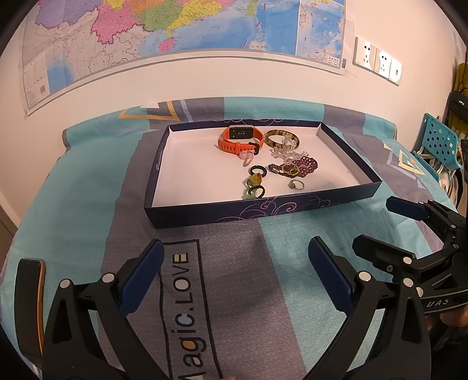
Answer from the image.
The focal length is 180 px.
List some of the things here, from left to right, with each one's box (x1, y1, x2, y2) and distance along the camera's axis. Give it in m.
dark blue shallow box: [144, 120, 381, 228], 0.222 m
orange smart watch: [218, 125, 264, 155], 0.291 m
patterned bangle bracelet: [265, 129, 300, 150], 0.289 m

